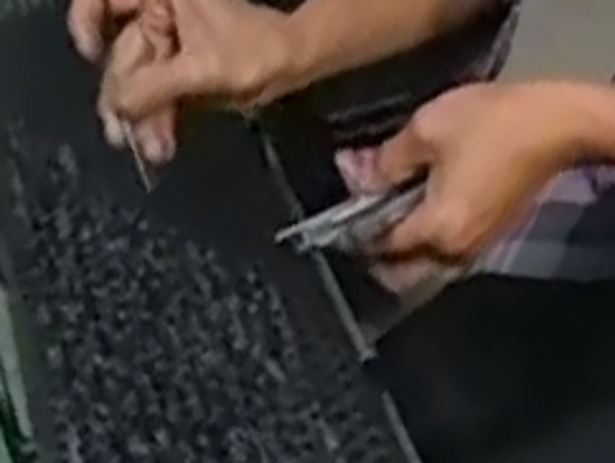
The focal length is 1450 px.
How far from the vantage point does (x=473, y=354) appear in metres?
0.79

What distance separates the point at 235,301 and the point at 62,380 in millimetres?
84

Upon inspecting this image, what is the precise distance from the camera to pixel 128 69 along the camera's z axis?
756 millimetres

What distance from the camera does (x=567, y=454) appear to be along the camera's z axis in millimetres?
798

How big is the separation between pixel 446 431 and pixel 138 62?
0.870ft

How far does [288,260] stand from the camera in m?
0.70

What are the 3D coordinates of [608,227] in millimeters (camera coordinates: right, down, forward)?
(179, -3, 851)

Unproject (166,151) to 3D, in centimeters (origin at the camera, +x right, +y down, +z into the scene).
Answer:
(-7.1, -4.0, 74.4)

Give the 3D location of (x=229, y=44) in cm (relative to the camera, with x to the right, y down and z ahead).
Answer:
(-3.8, -9.3, 74.1)

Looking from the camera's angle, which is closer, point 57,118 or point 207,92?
point 207,92

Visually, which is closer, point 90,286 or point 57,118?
point 90,286

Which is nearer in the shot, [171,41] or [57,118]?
[171,41]

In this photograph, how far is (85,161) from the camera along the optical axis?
77.1 cm

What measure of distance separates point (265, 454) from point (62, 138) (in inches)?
10.66

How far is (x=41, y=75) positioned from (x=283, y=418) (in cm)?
33.1

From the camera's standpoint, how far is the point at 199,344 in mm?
644

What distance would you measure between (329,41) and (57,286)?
212mm

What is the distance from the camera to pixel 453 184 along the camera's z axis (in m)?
0.65

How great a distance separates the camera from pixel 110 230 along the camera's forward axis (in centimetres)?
72.2

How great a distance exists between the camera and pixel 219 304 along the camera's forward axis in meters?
0.66
